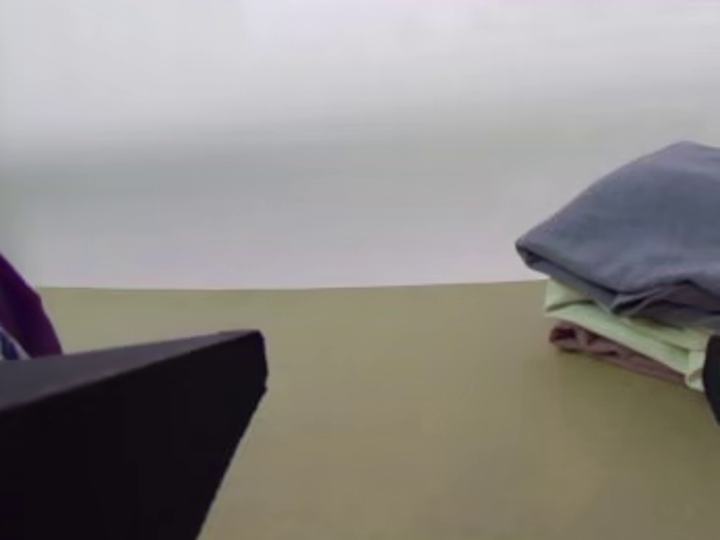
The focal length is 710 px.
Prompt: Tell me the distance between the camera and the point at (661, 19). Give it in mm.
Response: 542 millimeters.

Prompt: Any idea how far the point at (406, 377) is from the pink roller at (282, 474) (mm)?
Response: Pink roller not visible.

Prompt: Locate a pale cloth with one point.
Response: (634, 327)

